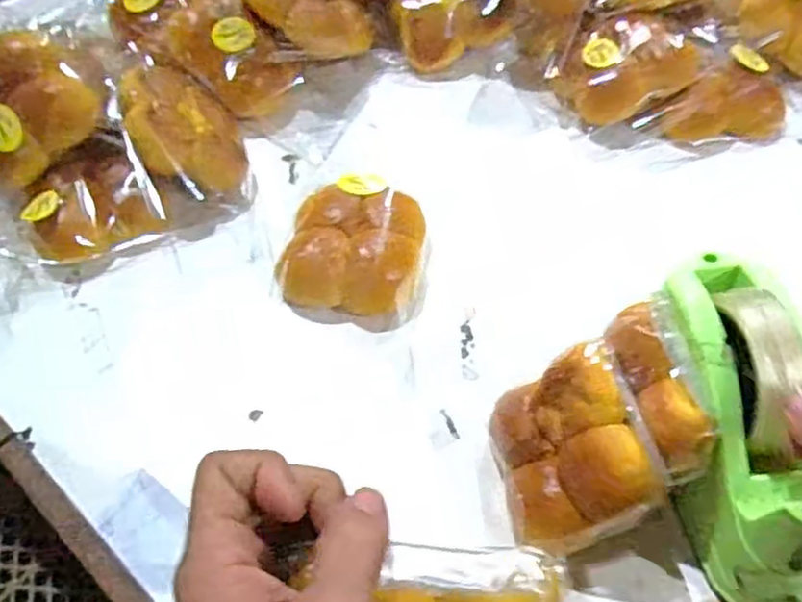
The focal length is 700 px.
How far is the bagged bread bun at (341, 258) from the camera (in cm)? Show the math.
Edges: (278, 259), (422, 258)
Actual size ≈ 11.0 cm
Apparent size = √((422 − 278)² + (259 − 258)²) = 144 px
Depth = focal length × actual size ÷ apparent size = 700 × 11.0 ÷ 144 = 53.5 cm
